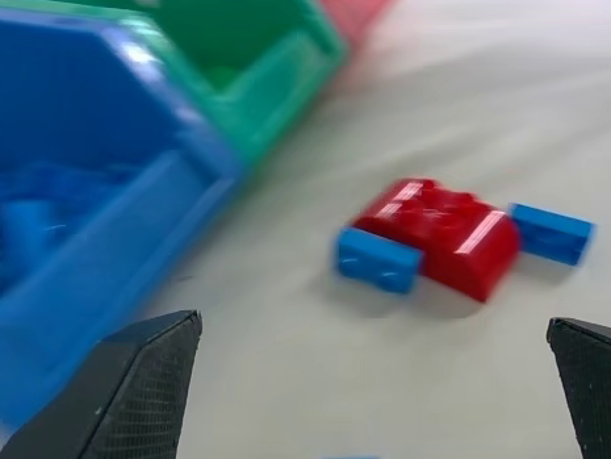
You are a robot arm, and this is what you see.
which is narrower irl: the red block at [468, 241] or the small blue block at [369, 258]?
The small blue block.
With the green block at [258, 67] as the goal, is the required motion of the small blue block at [369, 258] to the left or to the right in the image?
Left.
To reach the red block at [468, 241], which way would the small blue block at [369, 258] need to slide across the image, right or left?
Right.
Answer up or down. In the frame, which way is the green block at [258, 67] from the small blue block at [369, 258]?
Up.
To head to the green block at [258, 67], should the red block at [468, 241] move down or up in the image?
Up.
